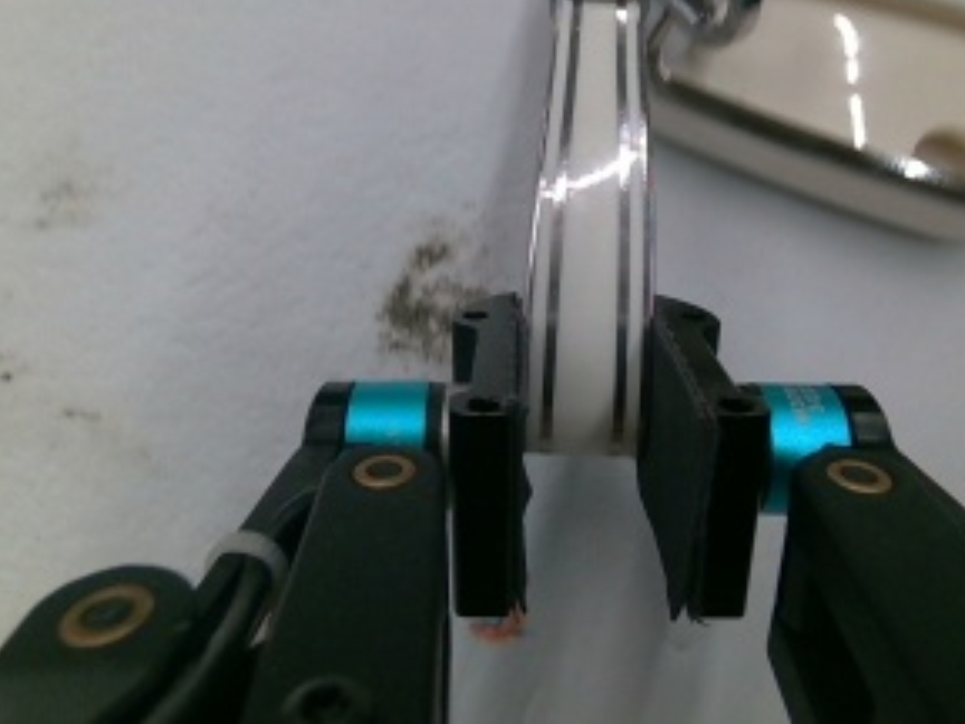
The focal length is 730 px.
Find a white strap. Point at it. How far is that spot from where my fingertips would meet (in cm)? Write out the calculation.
Where the fingertips would meet: pixel (571, 370), depth: about 11.4 cm
White strap: pixel (588, 222), depth: about 9.7 cm
Ahead = object depth - fingertip depth = 9.7 - 11.4 = -1.7 cm
Right of the fingertips: about 0.1 cm
Down from the fingertips: about -2.1 cm
Distance = sqrt(ahead^2 + right^2 + down^2) = sqrt((-1.7)^2 + 0.1^2 + (-2.1)^2) = 2.7 cm
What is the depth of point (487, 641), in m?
0.117
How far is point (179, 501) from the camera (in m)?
0.123
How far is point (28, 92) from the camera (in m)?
0.143
